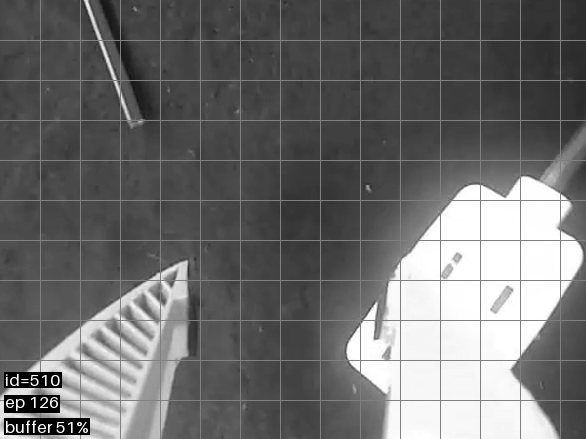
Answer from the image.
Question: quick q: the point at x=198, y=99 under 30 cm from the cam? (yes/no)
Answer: yes

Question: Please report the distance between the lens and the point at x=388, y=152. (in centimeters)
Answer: 15.0 cm

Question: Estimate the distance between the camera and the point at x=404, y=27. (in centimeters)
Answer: 14.7 cm

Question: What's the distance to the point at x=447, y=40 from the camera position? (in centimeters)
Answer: 14.6 cm

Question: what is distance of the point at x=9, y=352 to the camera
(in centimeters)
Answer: 17.0 cm

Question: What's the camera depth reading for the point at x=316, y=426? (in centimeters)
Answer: 15.9 cm

